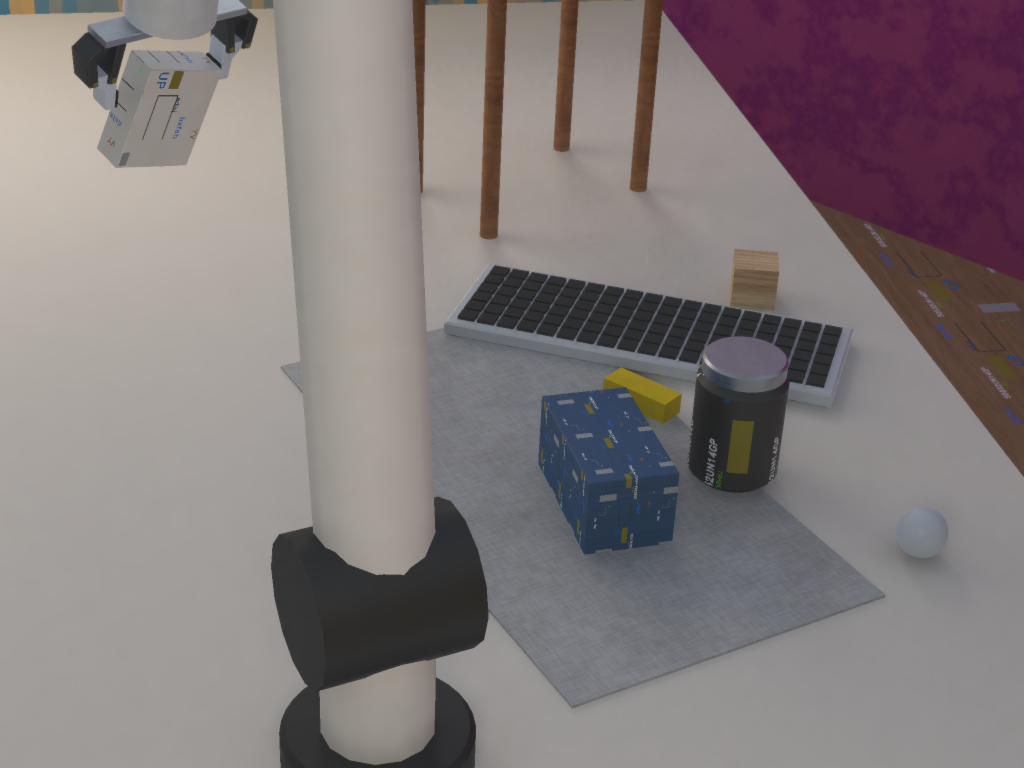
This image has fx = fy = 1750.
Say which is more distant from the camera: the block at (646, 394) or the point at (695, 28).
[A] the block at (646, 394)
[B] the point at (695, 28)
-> B
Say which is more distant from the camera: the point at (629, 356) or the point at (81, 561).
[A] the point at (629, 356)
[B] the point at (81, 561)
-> A
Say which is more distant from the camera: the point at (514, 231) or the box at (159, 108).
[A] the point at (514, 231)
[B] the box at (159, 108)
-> A
